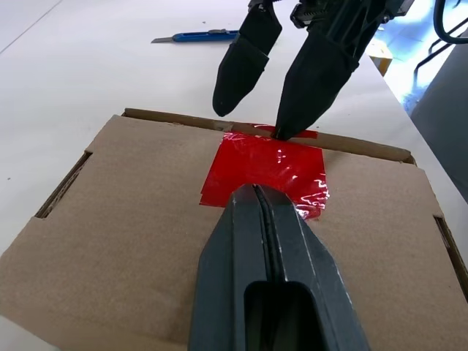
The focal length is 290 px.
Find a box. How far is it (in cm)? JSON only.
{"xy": [98, 273], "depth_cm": 8.5}
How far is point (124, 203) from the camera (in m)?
0.105
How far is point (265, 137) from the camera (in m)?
0.133
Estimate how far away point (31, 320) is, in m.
0.075
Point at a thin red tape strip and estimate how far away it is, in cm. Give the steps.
Position in the image: (291, 167)
Opposite edges: (211, 167), (325, 182)
Apparent size = √((325 - 211)² + (182 - 167)²) = 115 px
Real size ≈ 4.6 cm
Depth = focal length · real size / apparent size = 290 · 4.6 / 115 = 11.6 cm
